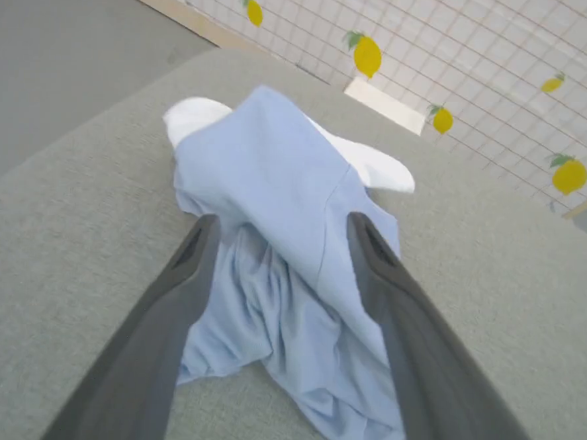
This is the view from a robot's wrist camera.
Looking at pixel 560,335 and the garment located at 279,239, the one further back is pixel 560,335.
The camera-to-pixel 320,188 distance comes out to 161 millimeters.
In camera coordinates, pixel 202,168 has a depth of 153 millimeters.
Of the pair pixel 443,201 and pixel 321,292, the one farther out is pixel 443,201.
